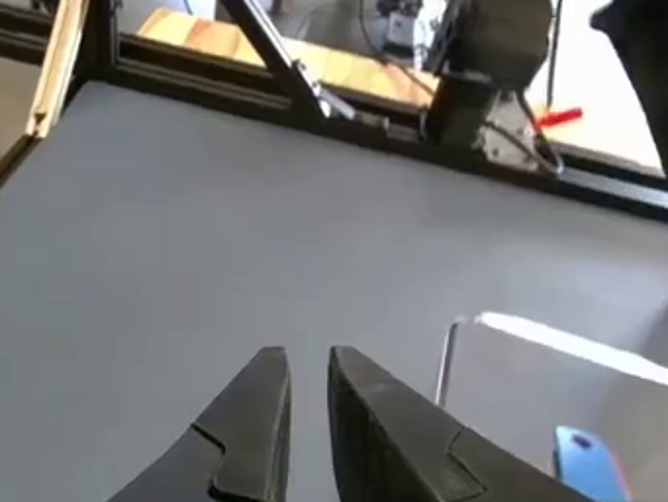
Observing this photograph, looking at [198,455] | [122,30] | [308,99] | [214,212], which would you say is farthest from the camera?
[122,30]

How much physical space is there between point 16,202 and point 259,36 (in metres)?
0.27

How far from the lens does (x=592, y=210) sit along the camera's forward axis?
65.9 cm

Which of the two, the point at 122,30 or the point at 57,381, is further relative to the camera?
the point at 122,30

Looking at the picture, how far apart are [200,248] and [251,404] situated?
43.0 cm

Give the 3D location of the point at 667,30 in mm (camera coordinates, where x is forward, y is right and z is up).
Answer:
(239, 115, 76)

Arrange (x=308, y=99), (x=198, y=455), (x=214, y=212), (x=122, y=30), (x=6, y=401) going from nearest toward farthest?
(x=198, y=455) → (x=6, y=401) → (x=214, y=212) → (x=308, y=99) → (x=122, y=30)

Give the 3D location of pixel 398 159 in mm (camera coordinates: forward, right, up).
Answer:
(651, 62, 90)

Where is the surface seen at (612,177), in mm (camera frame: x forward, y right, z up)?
(706, 287, 76)

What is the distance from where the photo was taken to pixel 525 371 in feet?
1.24

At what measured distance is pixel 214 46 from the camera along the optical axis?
0.77 meters

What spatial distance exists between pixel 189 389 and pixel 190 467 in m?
0.35

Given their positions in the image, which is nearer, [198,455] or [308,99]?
[198,455]

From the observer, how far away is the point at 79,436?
35.7 cm

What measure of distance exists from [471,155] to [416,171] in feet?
0.19

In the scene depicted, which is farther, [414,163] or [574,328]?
[414,163]

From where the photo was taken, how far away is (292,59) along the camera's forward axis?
2.010 ft

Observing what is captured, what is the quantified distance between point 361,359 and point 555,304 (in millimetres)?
473

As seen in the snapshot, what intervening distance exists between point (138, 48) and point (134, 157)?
7.43 inches

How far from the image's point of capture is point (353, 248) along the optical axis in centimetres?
53.8

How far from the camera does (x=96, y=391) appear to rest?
0.38 metres

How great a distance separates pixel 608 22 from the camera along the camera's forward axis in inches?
10.23

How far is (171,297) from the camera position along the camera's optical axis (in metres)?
0.45
